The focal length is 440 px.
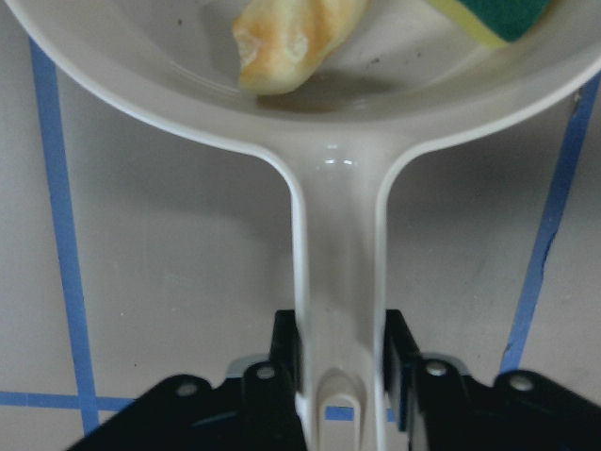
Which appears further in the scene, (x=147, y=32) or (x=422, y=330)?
(x=422, y=330)

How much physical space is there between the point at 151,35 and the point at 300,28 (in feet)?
0.21

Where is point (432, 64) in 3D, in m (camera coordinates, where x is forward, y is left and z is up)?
(0.184, -0.056, 0.068)

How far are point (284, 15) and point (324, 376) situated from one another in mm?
131

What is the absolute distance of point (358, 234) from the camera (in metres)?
0.16

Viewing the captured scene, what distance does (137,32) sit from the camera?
17.7 cm

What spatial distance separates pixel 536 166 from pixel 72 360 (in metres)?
0.26

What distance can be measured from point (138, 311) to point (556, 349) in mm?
227

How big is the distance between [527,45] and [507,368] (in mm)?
171

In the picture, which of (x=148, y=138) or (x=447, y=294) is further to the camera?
(x=447, y=294)

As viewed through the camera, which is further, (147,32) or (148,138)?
(148,138)

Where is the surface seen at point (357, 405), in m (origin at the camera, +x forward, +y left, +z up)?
(0.166, -0.022, -0.068)

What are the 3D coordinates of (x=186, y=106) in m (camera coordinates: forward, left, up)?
(0.163, 0.042, 0.044)

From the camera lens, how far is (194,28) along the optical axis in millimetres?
179

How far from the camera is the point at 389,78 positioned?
7.36 inches

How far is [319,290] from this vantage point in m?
0.16

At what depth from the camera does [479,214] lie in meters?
0.21

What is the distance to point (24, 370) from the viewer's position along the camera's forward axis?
24.4 cm

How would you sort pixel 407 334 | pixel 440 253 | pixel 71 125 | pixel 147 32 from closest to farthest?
pixel 407 334, pixel 147 32, pixel 71 125, pixel 440 253

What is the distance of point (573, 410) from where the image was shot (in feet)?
0.30

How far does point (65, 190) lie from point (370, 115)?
0.14 meters

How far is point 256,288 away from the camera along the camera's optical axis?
22.7 centimetres

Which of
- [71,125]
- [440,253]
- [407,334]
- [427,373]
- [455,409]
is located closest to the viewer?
[455,409]
